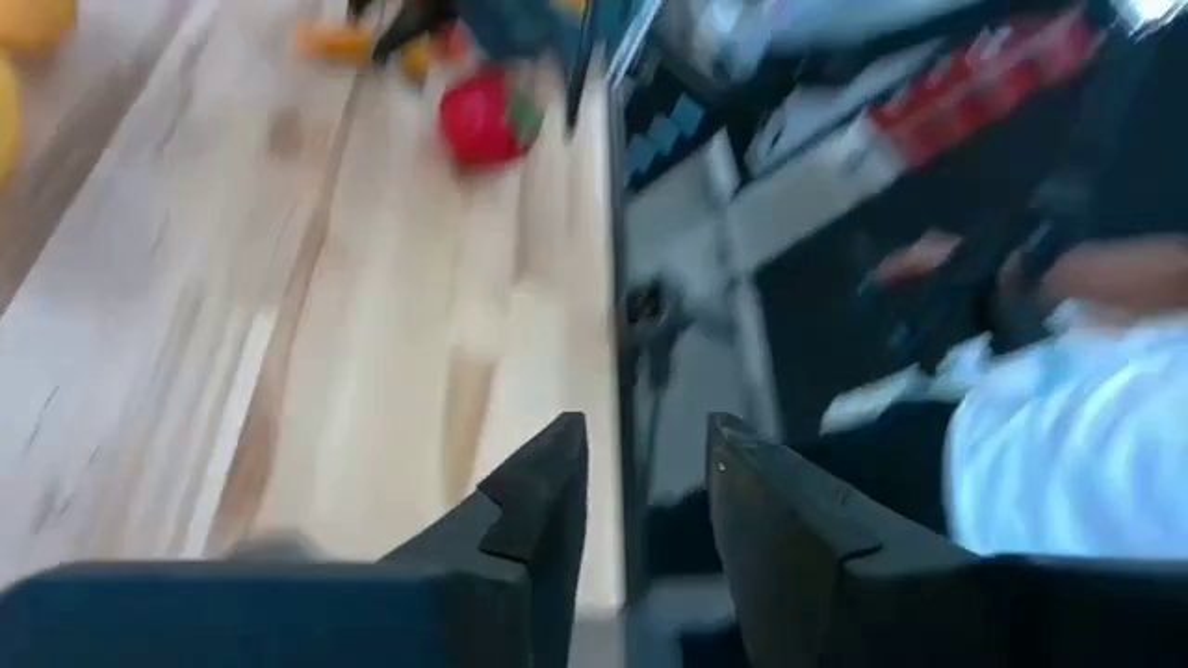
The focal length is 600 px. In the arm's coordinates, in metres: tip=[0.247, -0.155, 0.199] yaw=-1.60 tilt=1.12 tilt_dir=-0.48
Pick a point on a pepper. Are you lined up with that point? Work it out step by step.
Pepper: pixel (489, 114)
Going straight down, the gripper lands at: (272, 606)
Gap right in the picture ~ 0.029 m
Gap up in the picture ~ 0.285 m
Picture right, in the arm's axes = (cos(yaw), sin(yaw)) = (cos(-1.60), sin(-1.60)) = (-0.029, -1.000)
Picture up, in the arm's axes = (-sin(yaw), cos(yaw)) = (1.000, -0.029)
Move = gap right * picture right + gap up * picture up = 0.029 * (-0.029, -1.000) + 0.285 * (1.000, -0.029) = (0.284, -0.037) m
Target = tip + move = (0.247, -0.155) + (0.284, -0.037) = (0.531, -0.192) m
Length of the move = sqrt(0.284**2 + (-0.037)**2) = 0.286 m
Lined up (within 0.02 m)? 0.286 >= 0.02, so no
